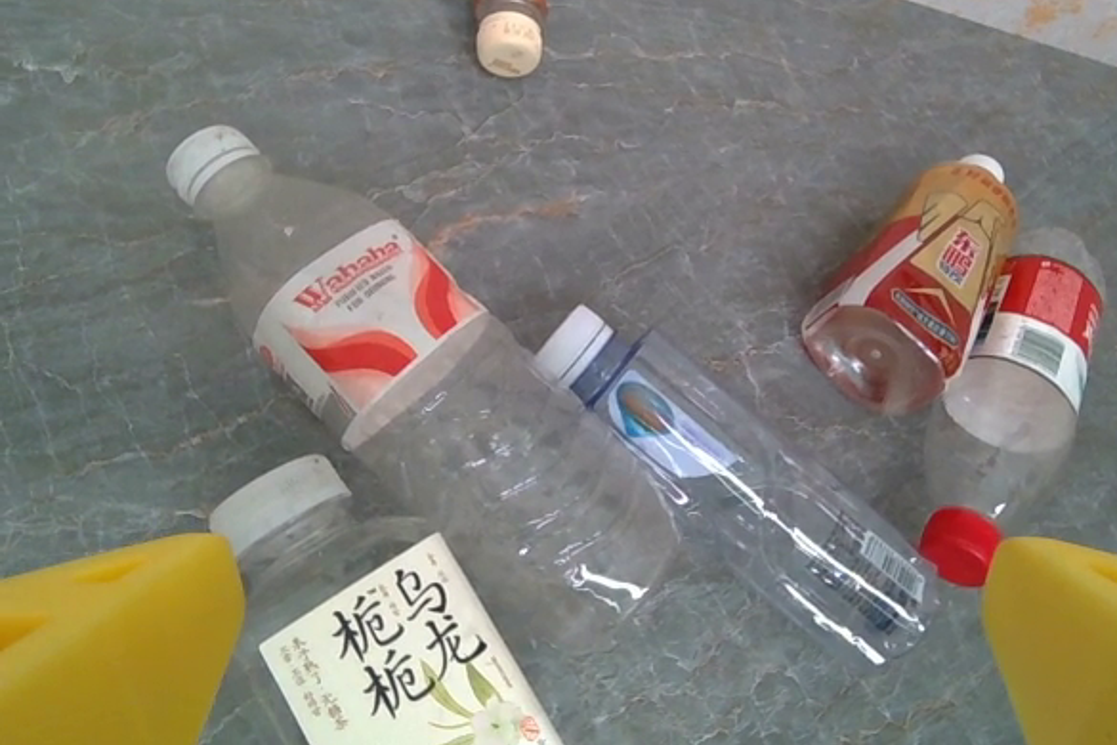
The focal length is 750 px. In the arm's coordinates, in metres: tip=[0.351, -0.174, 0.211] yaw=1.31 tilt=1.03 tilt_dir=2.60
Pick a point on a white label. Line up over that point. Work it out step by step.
White label: pixel (401, 663)
Going straight down, the gripper lands at: (398, 655)
Error right in the image ≈ 0.001 m
Error up in the image ≈ -0.002 m
Image right, in the arm's axes = (cos(yaw), sin(yaw)) = (cos(1.31), sin(1.31)) = (0.258, 0.966)
Image up, in the arm's axes = (-sin(yaw), cos(yaw)) = (-0.966, 0.258)
Move = error right * image right + error up * image up = 0.001 * (0.258, 0.966) + (-0.002) * (-0.966, 0.258) = (0.002, 0.000) m
New position = tip + move = (0.351, -0.174) + (0.002, 0.000) = (0.353, -0.174) m
Length of the move = sqrt(0.002^2 + 0.000^2) = 0.002 m
Lined up before moving (within 0.02 m)? 0.002 < 0.02, so yes
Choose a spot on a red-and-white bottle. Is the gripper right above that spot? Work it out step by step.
Red-and-white bottle: pixel (1003, 425)
Going straight down, the gripper lands at: (398, 655)
Error right in the image ≈ 0.266 m
Error up in the image ≈ 0.103 m
Image right, in the arm's axes = (cos(yaw), sin(yaw)) = (cos(1.31), sin(1.31)) = (0.258, 0.966)
Image up, in the arm's axes = (-sin(yaw), cos(yaw)) = (-0.966, 0.258)
Move = error right * image right + error up * image up = 0.266 * (0.258, 0.966) + 0.103 * (-0.966, 0.258) = (-0.031, 0.284) m
New position = tip + move = (0.351, -0.174) + (-0.031, 0.284) = (0.320, 0.110) m
Length of the move = sqrt((-0.031)^2 + 0.284^2) = 0.286 m
Lined up (within 0.02 m)? 0.286 >= 0.02, so no
